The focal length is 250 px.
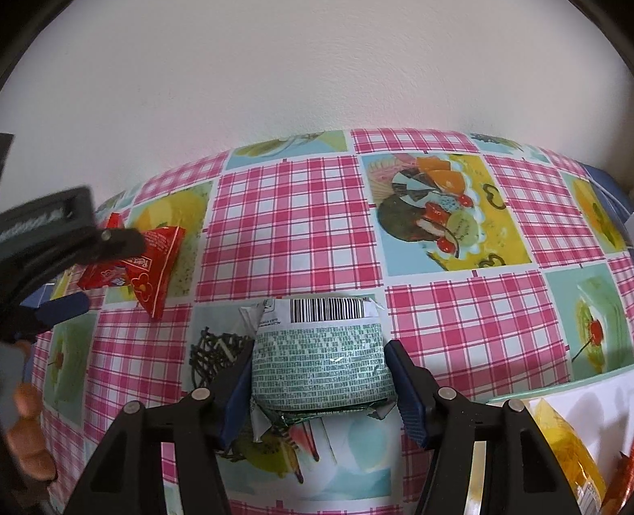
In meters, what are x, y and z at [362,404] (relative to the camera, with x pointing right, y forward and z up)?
(0.018, 0.085, -0.058)

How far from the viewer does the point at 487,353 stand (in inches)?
4.06

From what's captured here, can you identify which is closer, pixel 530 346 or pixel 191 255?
pixel 530 346

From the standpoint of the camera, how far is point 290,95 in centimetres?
19.3

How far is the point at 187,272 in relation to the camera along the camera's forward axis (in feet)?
0.529

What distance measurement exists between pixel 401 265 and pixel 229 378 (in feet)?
0.358

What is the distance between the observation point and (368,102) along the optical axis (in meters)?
0.198

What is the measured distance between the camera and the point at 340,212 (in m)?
0.166

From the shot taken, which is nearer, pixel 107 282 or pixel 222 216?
pixel 107 282

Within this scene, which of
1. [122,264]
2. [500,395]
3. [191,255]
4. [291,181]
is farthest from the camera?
[291,181]

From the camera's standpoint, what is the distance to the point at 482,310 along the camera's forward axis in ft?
0.384

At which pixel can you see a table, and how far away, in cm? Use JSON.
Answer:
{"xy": [300, 220], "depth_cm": 16.8}

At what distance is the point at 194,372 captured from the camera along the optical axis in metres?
0.121

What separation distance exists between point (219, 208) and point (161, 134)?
13.4 centimetres

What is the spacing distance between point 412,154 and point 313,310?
0.161 m

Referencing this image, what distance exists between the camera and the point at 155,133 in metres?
0.205

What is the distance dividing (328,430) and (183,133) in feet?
0.929

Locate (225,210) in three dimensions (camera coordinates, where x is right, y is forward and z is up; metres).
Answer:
(-0.071, 0.185, 0.038)
